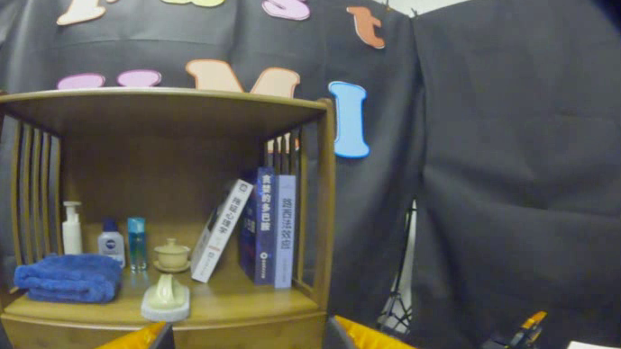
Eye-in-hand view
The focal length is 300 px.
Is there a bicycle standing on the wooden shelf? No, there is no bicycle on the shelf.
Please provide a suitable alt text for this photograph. A wooden shelf holding books, bottles and a folded cloth stands before a dark curtain decorated with colourful cut-out letters.
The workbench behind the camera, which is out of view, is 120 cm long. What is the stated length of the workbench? 120 cm
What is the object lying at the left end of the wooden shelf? It is a folded blue towel.
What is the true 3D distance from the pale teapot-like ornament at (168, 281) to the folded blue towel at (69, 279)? approx. 17.6 centimetres
